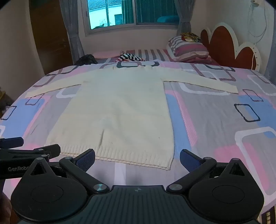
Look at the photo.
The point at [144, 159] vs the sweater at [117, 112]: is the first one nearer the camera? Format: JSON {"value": true}
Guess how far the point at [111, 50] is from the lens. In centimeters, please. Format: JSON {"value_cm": 200.6}
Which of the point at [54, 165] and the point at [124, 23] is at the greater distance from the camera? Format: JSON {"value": "point at [124, 23]"}
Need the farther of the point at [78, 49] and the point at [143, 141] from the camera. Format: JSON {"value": "point at [78, 49]"}
